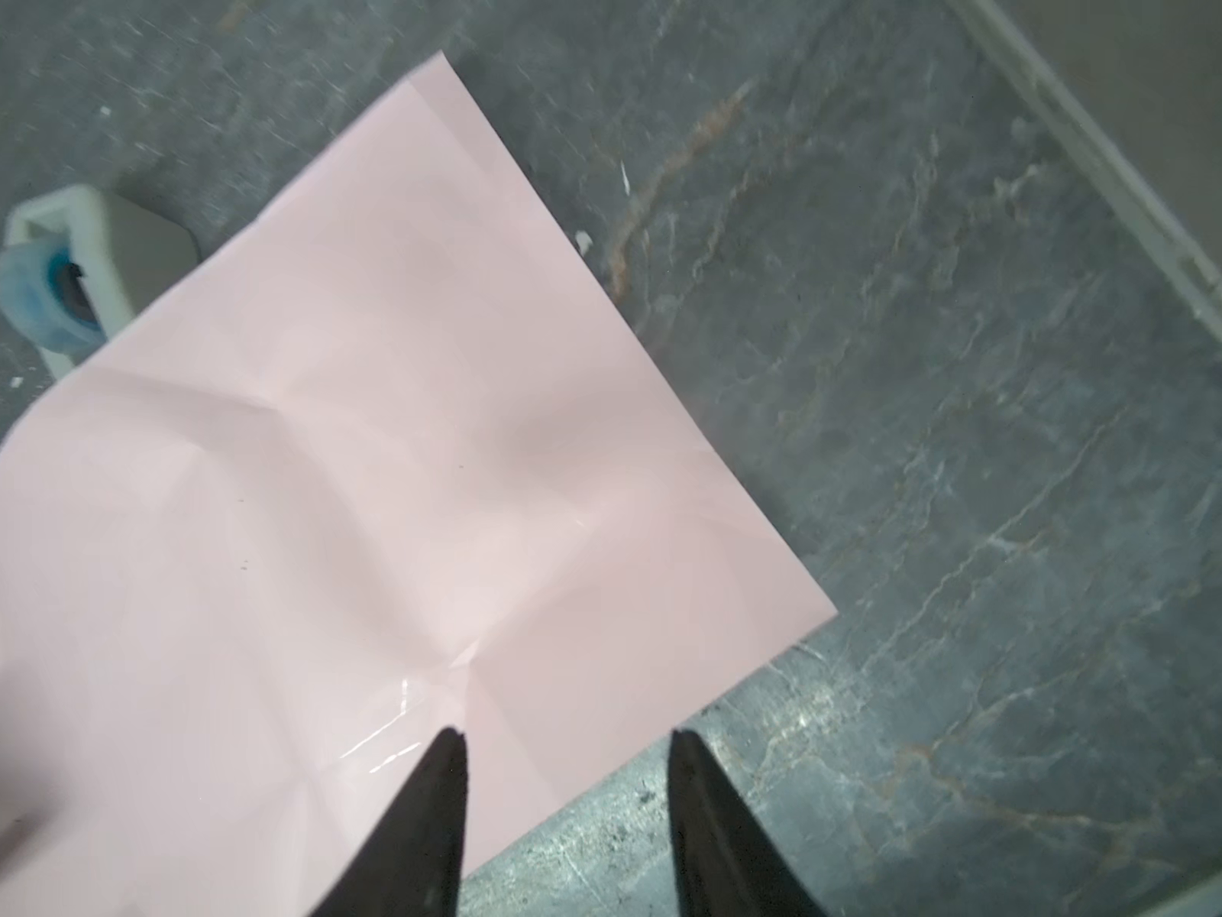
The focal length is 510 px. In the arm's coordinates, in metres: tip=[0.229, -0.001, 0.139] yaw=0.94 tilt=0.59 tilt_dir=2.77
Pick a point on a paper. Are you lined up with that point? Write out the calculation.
Paper: at (344, 476)
Going straight down, the gripper lands at: (617, 614)
Gap right in the image ≈ -0.132 m
Gap up in the image ≈ 0.057 m
Image right, in the arm's axes = (cos(yaw), sin(yaw)) = (cos(0.94), sin(0.94)) = (0.590, 0.808)
Image up, in the arm's axes = (-sin(yaw), cos(yaw)) = (-0.808, 0.590)
Move = gap right × image right + gap up × image up = -0.132 × (0.590, 0.808) + 0.057 × (-0.808, 0.590) = (-0.124, -0.073) m
New position = tip + move = (0.229, -0.001) + (-0.124, -0.073) = (0.105, -0.074) m
Distance to move = √((-0.124)² + (-0.073)²) = 0.144 m
Lined up (within 0.02 m)? 0.144 ≥ 0.02, so no
